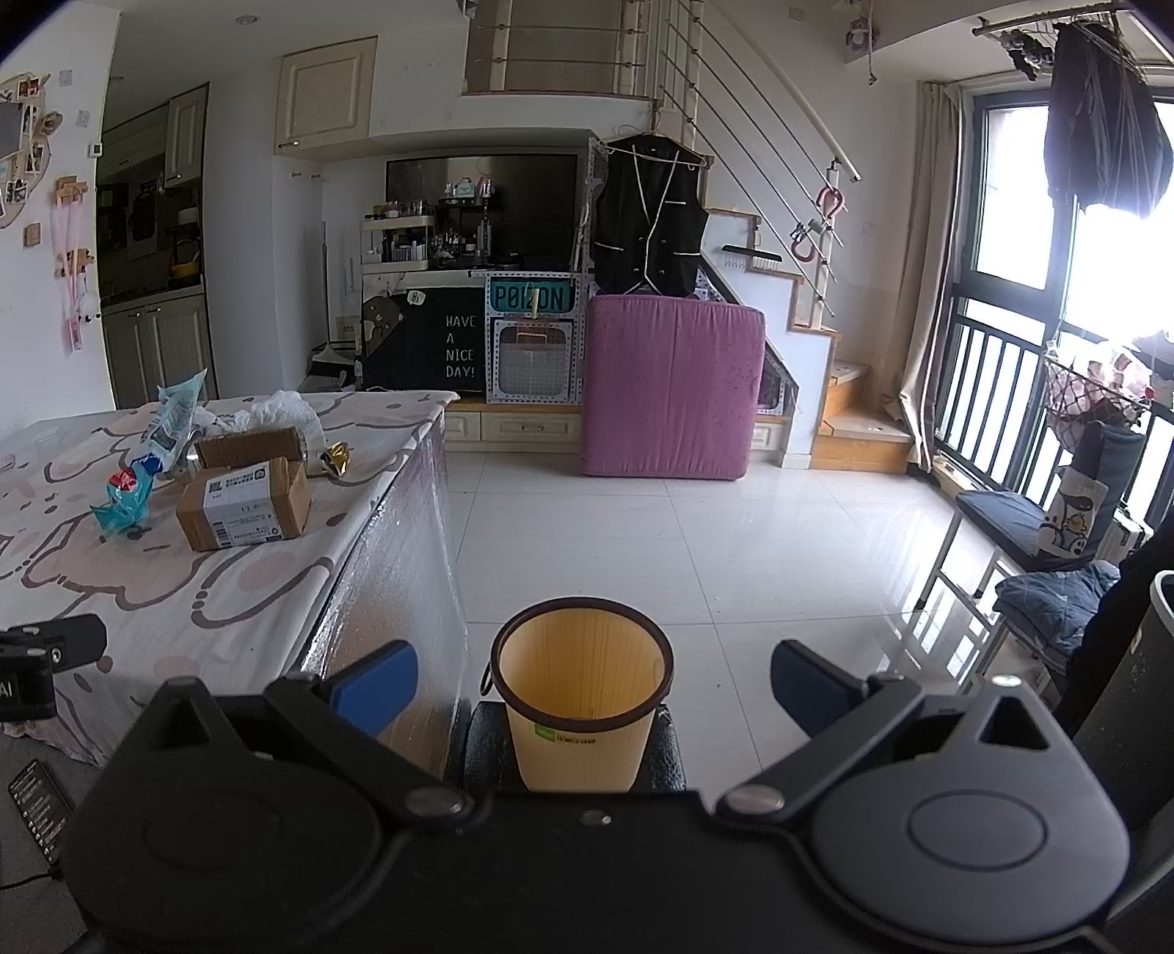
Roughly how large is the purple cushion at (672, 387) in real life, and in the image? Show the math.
Actual size ≈ 76.1 cm
Edge pixels: (667, 477), (678, 299)
Size in pixels = √((678 − 667)² + (477 − 299)²) = 178 px
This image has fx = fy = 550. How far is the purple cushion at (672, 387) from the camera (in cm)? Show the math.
Depth = focal length × actual size ÷ size in pixels = 550 × 76.1 ÷ 178 = 235.1 cm
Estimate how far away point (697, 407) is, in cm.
224.2
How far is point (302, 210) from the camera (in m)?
2.11
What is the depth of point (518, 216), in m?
2.36
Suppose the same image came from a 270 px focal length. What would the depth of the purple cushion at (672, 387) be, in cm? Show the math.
Depth = focal length × actual size ÷ size in pixels = 270 × 76.1 ÷ 178 = 115.4 cm
